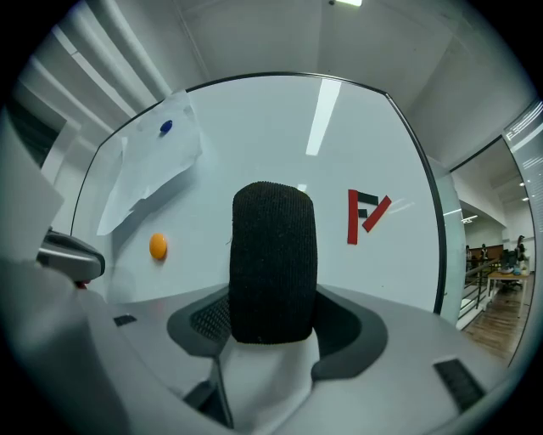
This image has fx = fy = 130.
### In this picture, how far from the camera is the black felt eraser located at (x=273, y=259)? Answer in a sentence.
From the viewpoint of this photo, the black felt eraser located at (x=273, y=259) is 3.3 inches away.

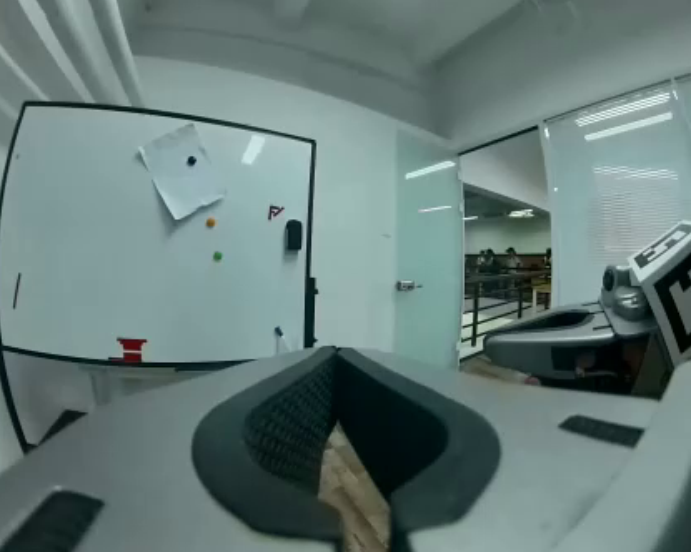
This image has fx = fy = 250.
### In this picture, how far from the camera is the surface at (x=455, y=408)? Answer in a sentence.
From the viewpoint of this photo, the surface at (x=455, y=408) is 2.7 inches away.

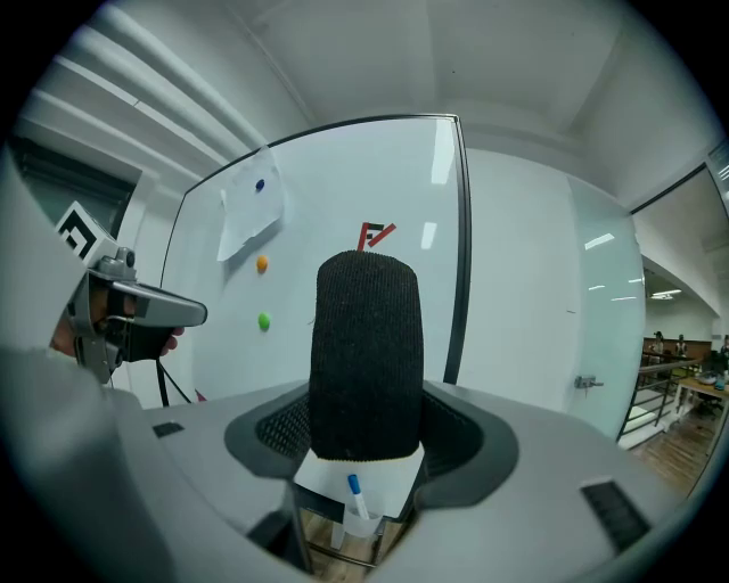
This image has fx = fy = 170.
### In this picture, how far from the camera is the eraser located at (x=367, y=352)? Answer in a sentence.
From the viewpoint of this photo, the eraser located at (x=367, y=352) is 3.4 inches away.

